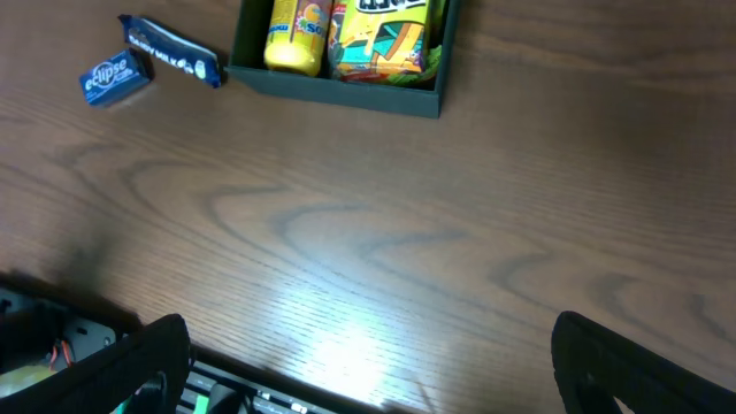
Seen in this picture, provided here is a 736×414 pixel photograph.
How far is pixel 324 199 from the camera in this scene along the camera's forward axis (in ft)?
1.331

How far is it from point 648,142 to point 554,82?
0.338ft

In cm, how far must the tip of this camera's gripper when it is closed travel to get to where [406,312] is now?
30.3

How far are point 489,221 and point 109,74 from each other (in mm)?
460

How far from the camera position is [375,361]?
0.389 m

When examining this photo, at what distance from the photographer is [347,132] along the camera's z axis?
15.91 inches

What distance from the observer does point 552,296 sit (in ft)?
1.183

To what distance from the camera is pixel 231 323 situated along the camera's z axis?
0.420m

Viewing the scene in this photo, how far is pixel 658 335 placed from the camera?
13.50 inches

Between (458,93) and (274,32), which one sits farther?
(458,93)

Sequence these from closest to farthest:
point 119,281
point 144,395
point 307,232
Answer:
point 144,395 → point 307,232 → point 119,281

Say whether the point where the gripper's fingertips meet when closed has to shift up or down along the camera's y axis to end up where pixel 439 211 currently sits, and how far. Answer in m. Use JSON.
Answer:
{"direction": "up", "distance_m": 0.029}

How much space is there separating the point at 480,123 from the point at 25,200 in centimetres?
56.8

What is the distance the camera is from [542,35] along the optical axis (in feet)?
1.220

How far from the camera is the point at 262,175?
42.0cm

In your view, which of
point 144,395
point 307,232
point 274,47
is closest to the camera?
point 144,395

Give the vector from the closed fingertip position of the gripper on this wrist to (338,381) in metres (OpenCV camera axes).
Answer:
(-0.027, 0.152, 0.300)

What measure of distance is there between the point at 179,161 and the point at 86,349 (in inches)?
9.32

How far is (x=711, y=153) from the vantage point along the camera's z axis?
34.1 centimetres

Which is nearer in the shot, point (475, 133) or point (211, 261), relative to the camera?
point (475, 133)

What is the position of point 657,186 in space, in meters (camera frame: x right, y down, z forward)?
(0.276, -0.018, 0.348)

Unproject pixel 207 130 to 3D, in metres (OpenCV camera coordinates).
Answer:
(-0.183, -0.088, 0.434)

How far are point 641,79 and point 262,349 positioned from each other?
0.474 meters

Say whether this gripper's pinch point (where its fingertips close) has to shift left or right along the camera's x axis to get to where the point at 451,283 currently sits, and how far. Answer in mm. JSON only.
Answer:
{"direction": "right", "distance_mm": 88}

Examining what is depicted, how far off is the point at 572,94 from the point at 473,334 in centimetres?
25.6

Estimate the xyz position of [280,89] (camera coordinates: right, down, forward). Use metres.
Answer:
(-0.088, -0.121, 0.389)

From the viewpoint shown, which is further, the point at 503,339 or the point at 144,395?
the point at 503,339
